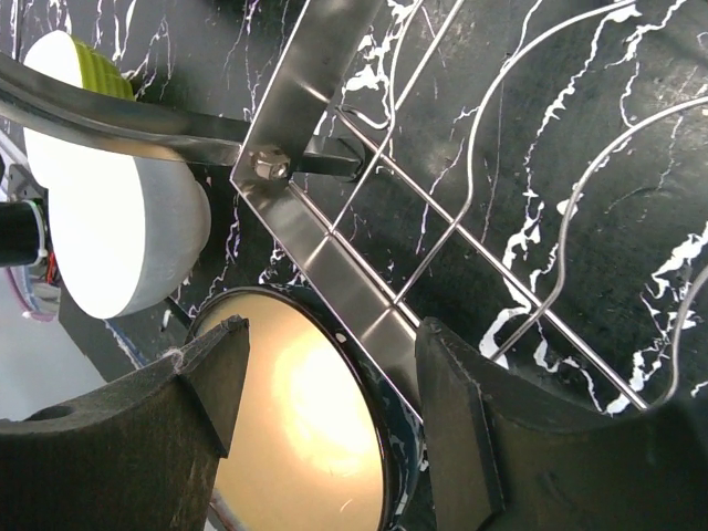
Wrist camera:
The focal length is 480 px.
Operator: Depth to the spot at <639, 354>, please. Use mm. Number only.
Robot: 168
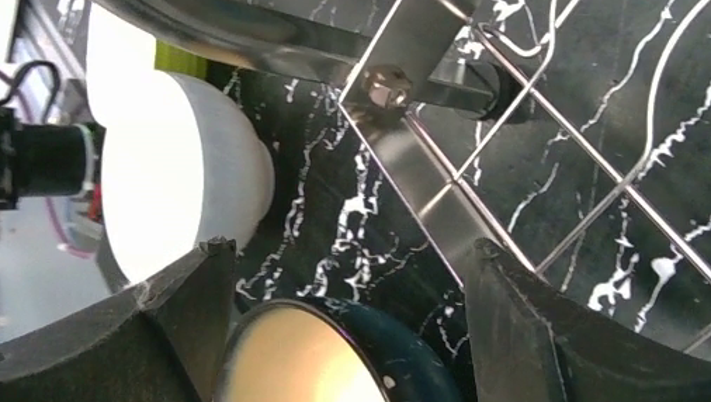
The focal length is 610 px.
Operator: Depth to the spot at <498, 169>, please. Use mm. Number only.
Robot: 241
